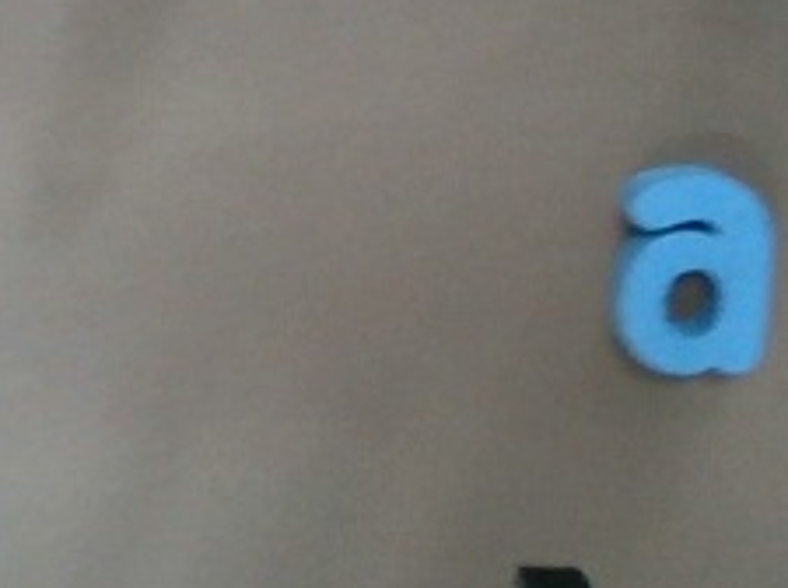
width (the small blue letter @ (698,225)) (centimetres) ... 2.4
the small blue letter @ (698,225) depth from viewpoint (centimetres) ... 21.3
